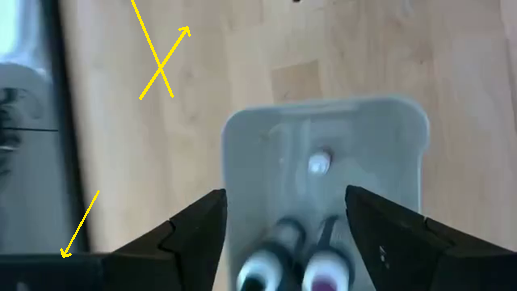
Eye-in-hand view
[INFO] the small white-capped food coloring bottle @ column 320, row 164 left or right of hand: right
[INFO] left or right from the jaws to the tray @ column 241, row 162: left
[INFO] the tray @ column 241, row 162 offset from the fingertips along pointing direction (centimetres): 11
